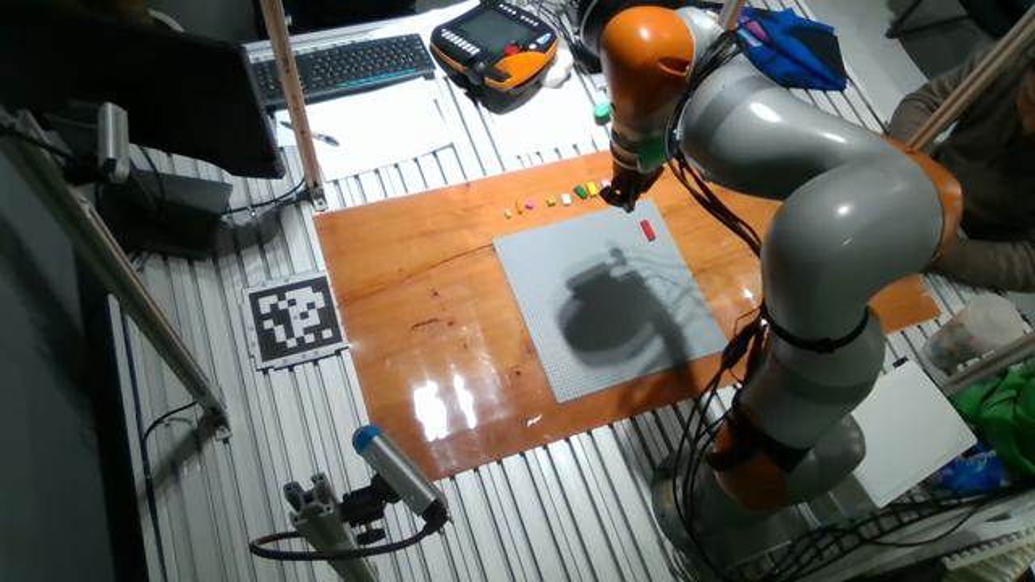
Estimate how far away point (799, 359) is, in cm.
83.8
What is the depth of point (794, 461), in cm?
91.2
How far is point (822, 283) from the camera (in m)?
0.720
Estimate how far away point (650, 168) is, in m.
1.196
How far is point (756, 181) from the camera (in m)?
0.850
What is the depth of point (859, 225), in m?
0.702
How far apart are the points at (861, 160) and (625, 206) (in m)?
0.581
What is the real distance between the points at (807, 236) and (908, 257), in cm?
10.1
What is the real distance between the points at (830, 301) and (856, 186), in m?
0.116
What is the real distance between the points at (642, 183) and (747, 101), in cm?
43.2
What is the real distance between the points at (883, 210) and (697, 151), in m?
0.243
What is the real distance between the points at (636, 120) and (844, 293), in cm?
44.4
